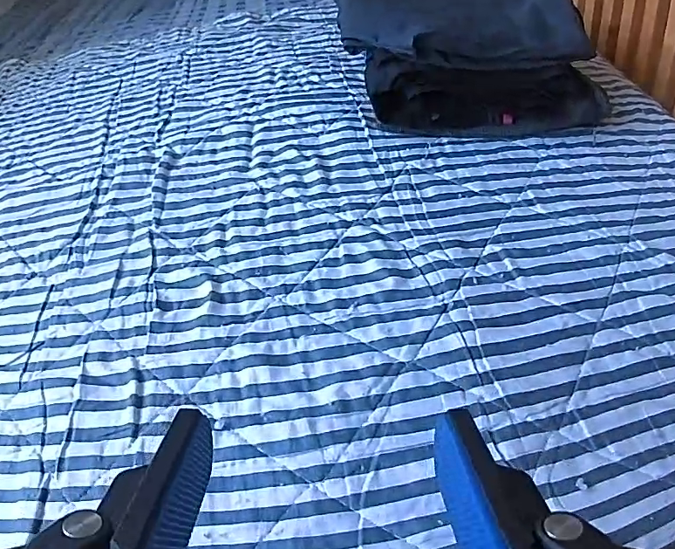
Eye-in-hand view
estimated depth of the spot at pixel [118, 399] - 335 mm
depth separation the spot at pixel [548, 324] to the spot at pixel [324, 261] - 61 mm
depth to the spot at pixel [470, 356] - 346 mm
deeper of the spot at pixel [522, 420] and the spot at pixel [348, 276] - the spot at pixel [348, 276]
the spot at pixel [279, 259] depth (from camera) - 426 mm
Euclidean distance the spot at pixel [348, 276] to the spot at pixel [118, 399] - 191 mm
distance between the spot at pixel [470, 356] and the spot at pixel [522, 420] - 58 mm
